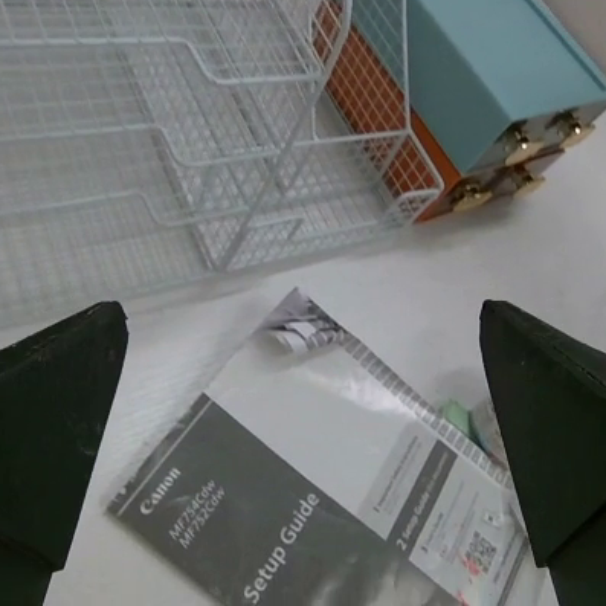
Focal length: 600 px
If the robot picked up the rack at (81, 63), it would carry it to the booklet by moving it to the right in the frame.
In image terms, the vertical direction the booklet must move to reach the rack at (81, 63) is up.
